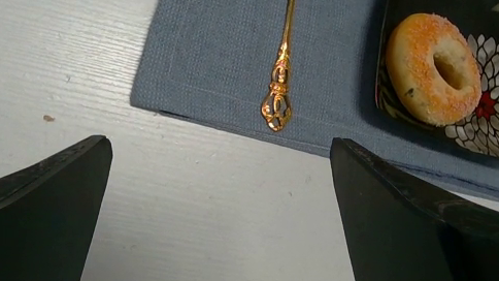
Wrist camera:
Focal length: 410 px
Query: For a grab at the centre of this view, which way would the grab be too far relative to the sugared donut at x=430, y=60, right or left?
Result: left
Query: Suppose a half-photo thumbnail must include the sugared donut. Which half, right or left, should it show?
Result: right
